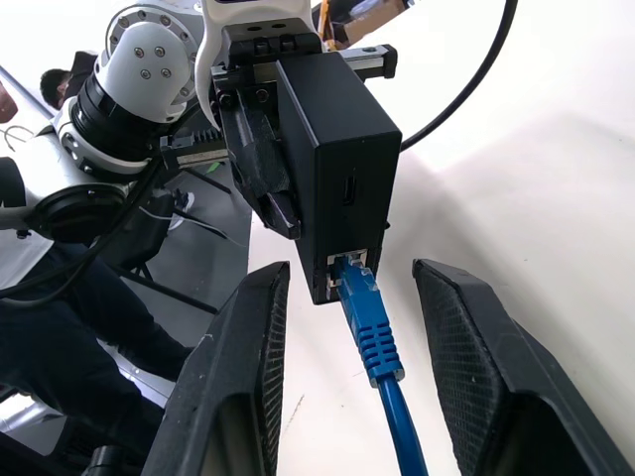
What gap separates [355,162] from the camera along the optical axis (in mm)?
89

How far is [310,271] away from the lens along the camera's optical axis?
0.380 feet

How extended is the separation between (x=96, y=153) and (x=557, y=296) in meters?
0.27

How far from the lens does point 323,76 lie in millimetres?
105

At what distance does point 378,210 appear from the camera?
0.10 m

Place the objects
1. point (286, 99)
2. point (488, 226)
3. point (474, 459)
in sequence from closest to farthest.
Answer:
point (474, 459), point (286, 99), point (488, 226)

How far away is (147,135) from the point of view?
0.24 metres

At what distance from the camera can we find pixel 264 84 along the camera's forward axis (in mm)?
133

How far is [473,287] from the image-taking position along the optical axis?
7.6 cm

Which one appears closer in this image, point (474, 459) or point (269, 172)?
point (474, 459)

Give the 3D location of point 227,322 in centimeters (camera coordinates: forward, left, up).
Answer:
(6.9, 1.5, -1.5)

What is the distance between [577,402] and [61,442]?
608mm

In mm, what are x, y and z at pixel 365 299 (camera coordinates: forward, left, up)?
(102, -14, -16)

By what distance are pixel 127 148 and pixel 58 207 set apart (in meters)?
0.06

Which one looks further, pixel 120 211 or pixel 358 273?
pixel 120 211

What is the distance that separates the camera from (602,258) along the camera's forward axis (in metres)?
0.18

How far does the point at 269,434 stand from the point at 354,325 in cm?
4.1

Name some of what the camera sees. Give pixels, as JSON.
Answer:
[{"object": "blue Ethernet cable", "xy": [372, 339]}]
